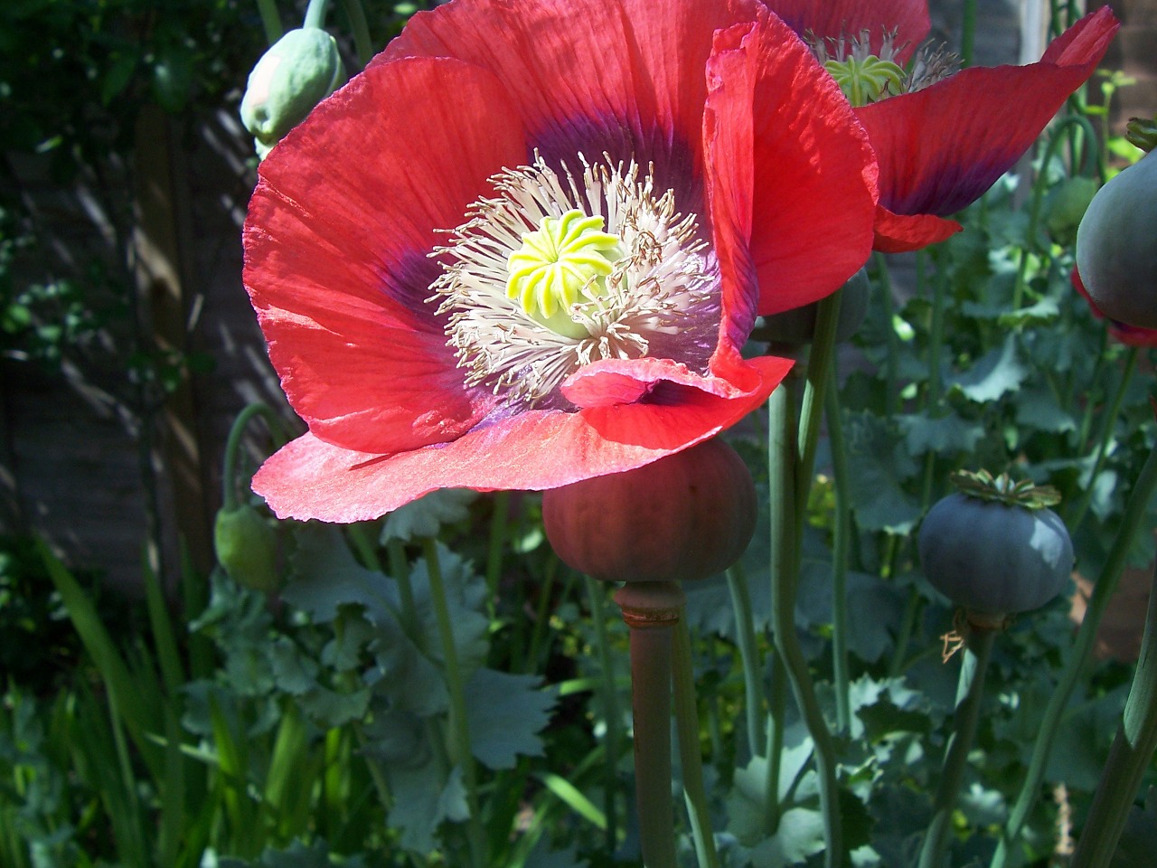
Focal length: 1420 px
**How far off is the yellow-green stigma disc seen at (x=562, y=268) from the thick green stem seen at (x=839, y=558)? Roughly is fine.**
Roughly 14 cm in a straight line.

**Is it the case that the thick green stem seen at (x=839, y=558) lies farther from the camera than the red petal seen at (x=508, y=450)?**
yes

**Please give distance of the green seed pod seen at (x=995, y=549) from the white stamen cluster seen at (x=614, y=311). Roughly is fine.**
Straight line: 9 cm.

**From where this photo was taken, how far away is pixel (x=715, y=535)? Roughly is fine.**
I'd say 21 cm.

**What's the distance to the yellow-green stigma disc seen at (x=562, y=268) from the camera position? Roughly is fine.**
I'd estimate 24 cm.

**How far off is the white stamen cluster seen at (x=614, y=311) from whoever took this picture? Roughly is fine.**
24 cm or so.

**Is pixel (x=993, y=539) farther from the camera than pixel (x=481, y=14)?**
yes

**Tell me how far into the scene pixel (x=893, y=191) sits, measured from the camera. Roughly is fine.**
Its depth is about 22 cm.

